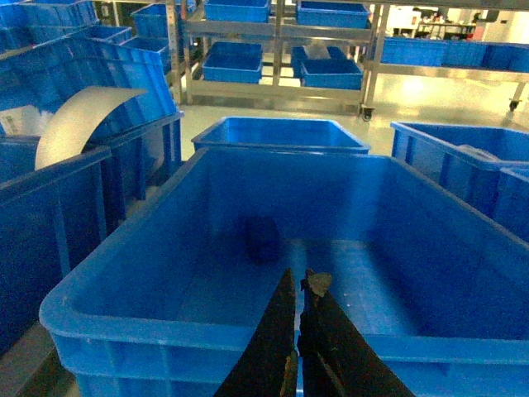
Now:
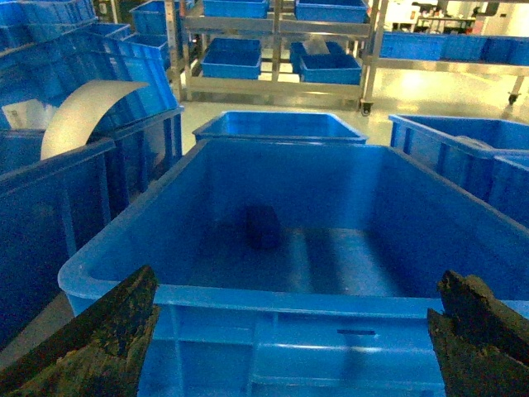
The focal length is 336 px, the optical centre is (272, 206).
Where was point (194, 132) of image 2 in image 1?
[193, 140]
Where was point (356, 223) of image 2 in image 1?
[358, 235]
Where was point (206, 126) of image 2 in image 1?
[205, 133]
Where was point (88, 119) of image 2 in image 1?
[84, 127]
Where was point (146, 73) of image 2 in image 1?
[146, 78]
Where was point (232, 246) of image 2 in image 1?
[231, 257]
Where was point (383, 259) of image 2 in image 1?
[386, 273]
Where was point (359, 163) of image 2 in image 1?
[361, 173]
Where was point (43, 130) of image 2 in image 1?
[38, 137]
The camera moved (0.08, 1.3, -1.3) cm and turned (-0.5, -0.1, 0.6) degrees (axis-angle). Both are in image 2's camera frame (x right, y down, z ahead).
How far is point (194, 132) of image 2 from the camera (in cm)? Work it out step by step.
Same point in image 1: (193, 140)
Lens distortion: small
Corrected for the turn = (193, 140) rotated by (0.5, 0.1, -0.6) degrees = (193, 138)
Disparity in y = 138 - 132 = 6 px, too small to triangulate
Estimated depth ≈ 61.3 cm
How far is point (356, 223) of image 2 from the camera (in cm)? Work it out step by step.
Same point in image 1: (358, 235)
Lens distortion: small
Corrected for the turn = (358, 235) rotated by (0.5, 0.1, -0.6) degrees = (359, 231)
Disparity in y = 231 - 223 = 8 px, too small to triangulate
Estimated depth ≈ 59.0 cm
